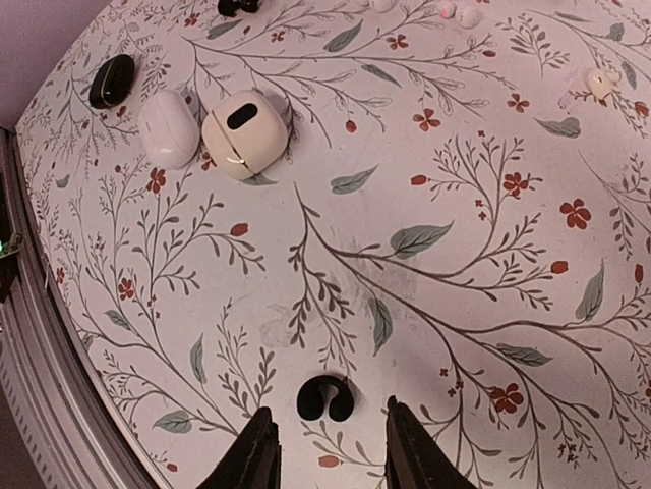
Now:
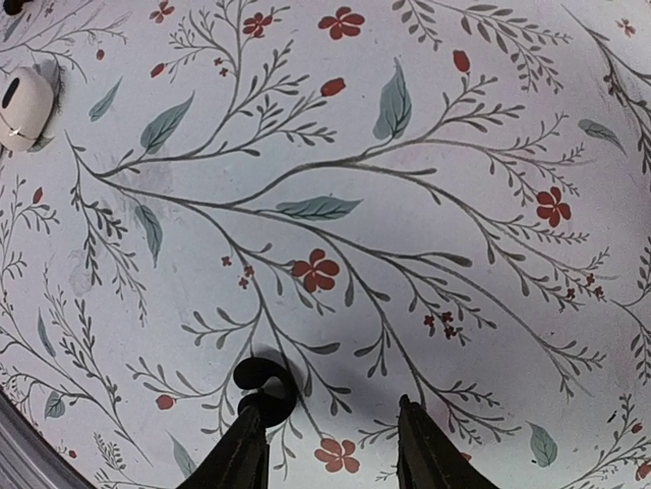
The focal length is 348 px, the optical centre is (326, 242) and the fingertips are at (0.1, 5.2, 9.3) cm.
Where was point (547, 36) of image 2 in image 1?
out of view
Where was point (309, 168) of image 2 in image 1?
[528, 324]
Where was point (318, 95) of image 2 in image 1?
[549, 269]
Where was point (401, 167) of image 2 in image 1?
[583, 342]
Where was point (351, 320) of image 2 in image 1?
[516, 437]
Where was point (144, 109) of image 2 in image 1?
[400, 212]
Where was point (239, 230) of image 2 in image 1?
[463, 353]
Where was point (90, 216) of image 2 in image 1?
[310, 282]
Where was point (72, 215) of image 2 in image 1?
[286, 271]
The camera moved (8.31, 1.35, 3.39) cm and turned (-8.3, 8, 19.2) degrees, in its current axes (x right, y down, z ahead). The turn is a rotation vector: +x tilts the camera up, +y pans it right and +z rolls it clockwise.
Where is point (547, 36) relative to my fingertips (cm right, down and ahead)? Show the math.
In image 1: out of view, so can't triangulate
Depth ≈ 10.3 cm
Right of the camera ≈ 8.9 cm
Down from the camera ≈ -8.3 cm
Offset = (right, down, depth) - fingertips = (8.9, -8.3, 10.3) - (0.1, 5.2, 9.3) = (8.8, -13.5, 1.0) cm
Would closing now pinch that exact spot? no
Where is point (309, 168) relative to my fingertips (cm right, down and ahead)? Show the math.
In image 1: (528, 324)
Lens distortion: too large to triangulate
Depth ≈ 11.9 cm
Right of the camera = (x - centre x) × depth / focal length = (309 - 326) × 11.9 / 348 = -0.6 cm
Down from the camera = (y - centre y) × depth / focal length = (168 - 242) × 11.9 / 348 = -2.5 cm
Offset = (right, down, depth) - fingertips = (-0.6, -2.5, 11.9) - (0.1, 5.2, 9.3) = (-0.7, -7.7, 2.6) cm
Would closing now pinch that exact spot? no
